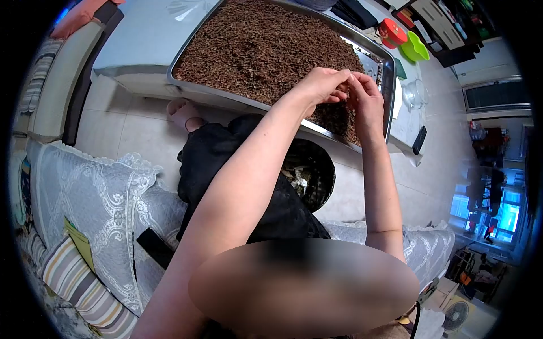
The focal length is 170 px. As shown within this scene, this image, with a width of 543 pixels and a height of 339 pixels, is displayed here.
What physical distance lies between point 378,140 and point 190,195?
346mm

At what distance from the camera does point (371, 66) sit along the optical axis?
1.354 ft

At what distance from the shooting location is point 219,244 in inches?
8.00

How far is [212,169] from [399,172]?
126.2 centimetres

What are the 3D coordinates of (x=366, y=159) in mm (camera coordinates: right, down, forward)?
(190, -29, 317)

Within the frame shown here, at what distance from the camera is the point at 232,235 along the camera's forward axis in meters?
0.21

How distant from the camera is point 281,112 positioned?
0.23 meters

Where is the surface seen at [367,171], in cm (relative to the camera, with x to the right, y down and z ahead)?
(19.6, -0.5, 32.6)

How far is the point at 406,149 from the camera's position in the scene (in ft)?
1.70

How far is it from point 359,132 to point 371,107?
61mm

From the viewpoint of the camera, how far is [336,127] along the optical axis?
38.9 cm

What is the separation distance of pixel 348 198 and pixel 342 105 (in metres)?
0.68

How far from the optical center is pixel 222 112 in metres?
0.69

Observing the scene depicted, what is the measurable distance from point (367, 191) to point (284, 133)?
0.23 meters

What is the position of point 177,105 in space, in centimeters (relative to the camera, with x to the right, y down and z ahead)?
(-39.4, -28.1, 59.8)

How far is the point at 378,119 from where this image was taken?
271mm

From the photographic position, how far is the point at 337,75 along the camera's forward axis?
25.3 centimetres
